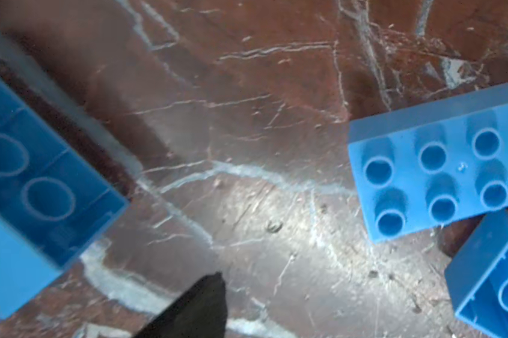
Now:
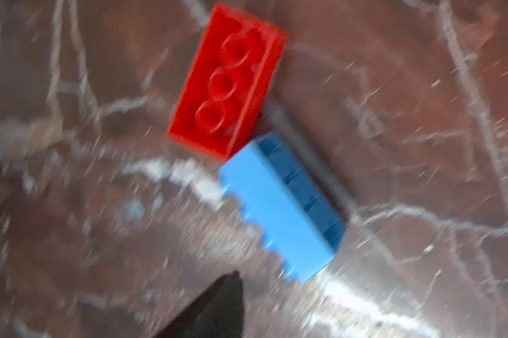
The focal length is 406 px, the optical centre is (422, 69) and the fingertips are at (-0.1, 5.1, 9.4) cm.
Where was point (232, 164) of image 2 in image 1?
out of view
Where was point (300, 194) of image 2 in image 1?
[1, 158]
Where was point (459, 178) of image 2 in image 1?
[322, 117]
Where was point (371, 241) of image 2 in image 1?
[178, 217]
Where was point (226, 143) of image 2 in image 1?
out of view
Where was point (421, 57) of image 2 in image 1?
out of view
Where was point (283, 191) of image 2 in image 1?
out of view
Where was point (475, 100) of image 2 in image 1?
out of view
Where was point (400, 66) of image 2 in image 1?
out of view
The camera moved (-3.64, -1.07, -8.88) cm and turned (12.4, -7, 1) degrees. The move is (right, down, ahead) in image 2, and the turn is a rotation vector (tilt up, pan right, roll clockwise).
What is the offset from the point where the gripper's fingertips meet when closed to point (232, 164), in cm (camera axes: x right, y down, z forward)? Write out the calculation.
Match in image 1: out of view, so can't triangulate
Depth ≈ 18.5 cm
Right of the camera ≈ -8.7 cm
Down from the camera ≈ 4.1 cm
Offset = (right, down, depth) − fingertips = (-8.7, 4.1, 18.5) − (-0.1, 5.1, 9.4) = (-8.6, -1.0, 9.1) cm
If I closed now, would that point be between the fingertips? no
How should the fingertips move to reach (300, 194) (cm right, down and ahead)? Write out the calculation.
Match in image 1: (1, 158)
Lens distortion: small
With the camera's turn undone = (1, 158) rotated by (-12.4, 7, -1) degrees = (70, 247)
Shift in x = 70 − 300 = -230 px
Pixels from centre = 70 − 422 = -352 px
Depth = (focal length × move right − pixels from centre × move ahead) / shift = (406 × (-3.64) − (-352) × (-8.88)) / (-230) = (-1477.84 − 3125.76) / (-230) = -4603.6 / (-230) = 20.0 cm
Right of the camera ≈ -6.0 cm
Down from the camera ≈ 5.8 cm
Offset = (right, down, depth) − fingertips = (-6.0, 5.8, 20.0) − (-0.1, 5.1, 9.4) = (-5.9, 0.7, 10.6) cm
If I closed now, would that point be between the fingertips? no
